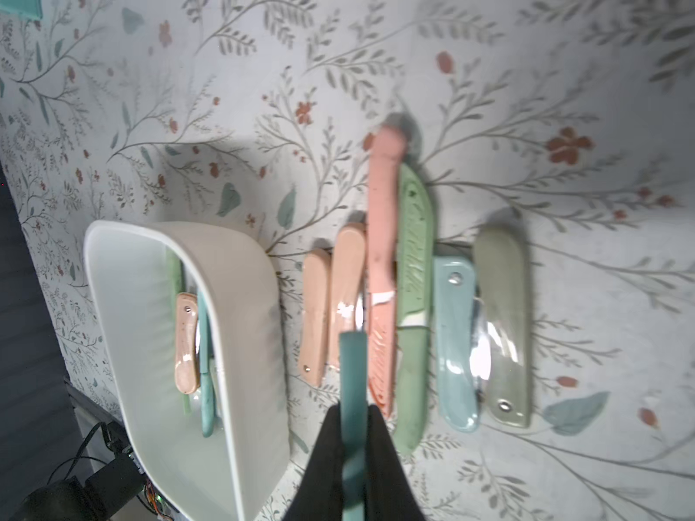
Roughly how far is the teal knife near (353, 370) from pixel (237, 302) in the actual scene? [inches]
4.8 in
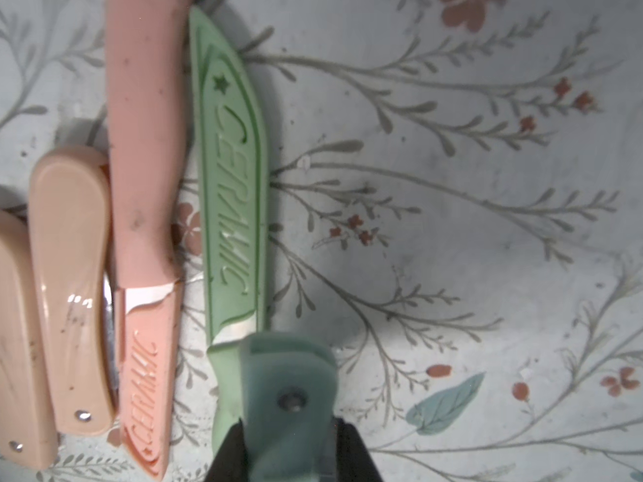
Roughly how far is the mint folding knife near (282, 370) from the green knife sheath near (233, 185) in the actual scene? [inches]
1.9 in
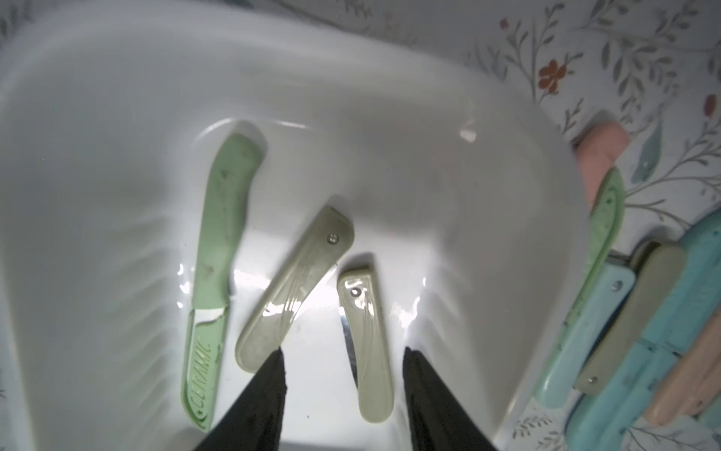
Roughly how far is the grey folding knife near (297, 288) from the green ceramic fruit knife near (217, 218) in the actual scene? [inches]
2.1 in
